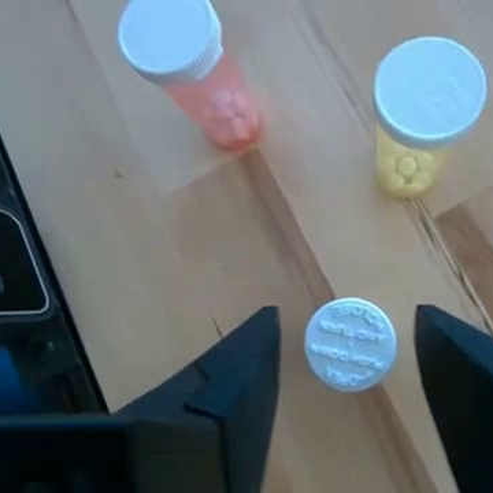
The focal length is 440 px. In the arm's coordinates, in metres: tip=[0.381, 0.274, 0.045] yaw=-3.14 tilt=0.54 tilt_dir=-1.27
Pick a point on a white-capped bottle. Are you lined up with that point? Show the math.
White-capped bottle: pixel (348, 341)
Where the gripper would land: (355, 322)
Error right in the picture ≈ -0.002 m
Error up in the picture ≈ -0.005 m
Picture right, in the arm's axes = (cos(yaw), sin(yaw)) = (cos(-3.14), sin(-3.14)) = (-1.000, -0.002)
Picture up, in the arm's axes = (-sin(yaw), cos(yaw)) = (0.002, -1.000)
Move = error right * picture right + error up * picture up = -0.002 * (-1.000, -0.002) + (-0.005) * (0.002, -1.000) = (0.002, 0.005) m
Target = tip + move = (0.381, 0.274) + (0.002, 0.005) = (0.383, 0.279) m
Distance to move = sqrt(0.002^2 + 0.005^2) = 0.005 m
Lined up (within 0.02 m)? 0.005 < 0.02, so yes
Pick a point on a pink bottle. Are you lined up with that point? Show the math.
Pink bottle: pixel (192, 71)
Where the gripper would land: (355, 322)
Error right in the picture ≈ -0.041 m
Error up in the picture ≈ 0.064 m
Picture right, in the arm's axes = (cos(yaw), sin(yaw)) = (cos(-3.14), sin(-3.14)) = (-1.000, -0.002)
Picture up, in the arm's axes = (-sin(yaw), cos(yaw)) = (0.002, -1.000)
Move = error right * picture right + error up * picture up = -0.041 * (-1.000, -0.002) + 0.064 * (0.002, -1.000) = (0.041, -0.064) m
Target = tip + move = (0.381, 0.274) + (0.041, -0.064) = (0.422, 0.210) m
Distance to move = sqrt(0.041^2 + (-0.064)^2) = 0.076 m
Lined up (within 0.02 m)? 0.076 >= 0.02, so no
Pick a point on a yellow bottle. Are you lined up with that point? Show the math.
Yellow bottle: pixel (422, 112)
Where the gripper would land: (355, 322)
Error right in the picture ≈ 0.017 m
Error up in the picture ≈ 0.048 m
Picture right, in the arm's axes = (cos(yaw), sin(yaw)) = (cos(-3.14), sin(-3.14)) = (-1.000, -0.002)
Picture up, in the arm's axes = (-sin(yaw), cos(yaw)) = (0.002, -1.000)
Move = error right * picture right + error up * picture up = 0.017 * (-1.000, -0.002) + 0.048 * (0.002, -1.000) = (-0.017, -0.048) m
Target = tip + move = (0.381, 0.274) + (-0.017, -0.048) = (0.364, 0.226) m
Distance to move = sqrt((-0.017)^2 + (-0.048)^2) = 0.051 m
Lined up (within 0.02 m)? 0.051 >= 0.02, so no
